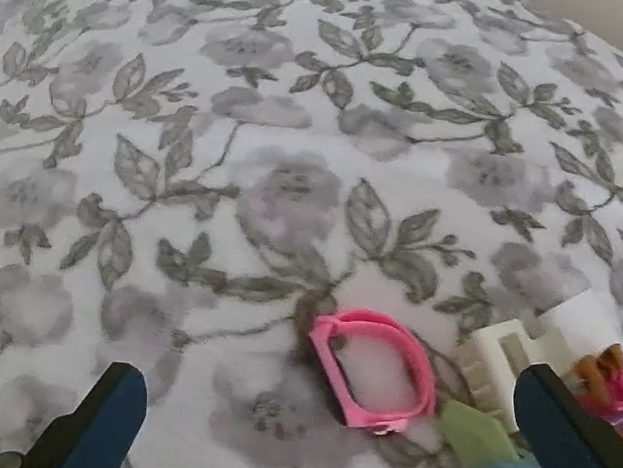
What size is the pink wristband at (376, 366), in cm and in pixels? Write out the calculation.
True span: about 6.1 cm
Opposite edges: (352, 309), (403, 430)
Apparent span = sqrt((403 - 352)^2 + (430 - 309)^2) = 131 px
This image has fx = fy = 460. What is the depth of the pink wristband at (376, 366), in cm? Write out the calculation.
Depth = focal length * true span / apparent span = 460 * 6.1 / 131 = 21.4 cm
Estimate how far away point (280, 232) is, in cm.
24.9
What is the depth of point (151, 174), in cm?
26.3
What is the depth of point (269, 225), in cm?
25.1
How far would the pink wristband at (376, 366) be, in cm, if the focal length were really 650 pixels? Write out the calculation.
Depth = focal length * true span / apparent span = 650 * 6.1 / 131 = 30.3 cm
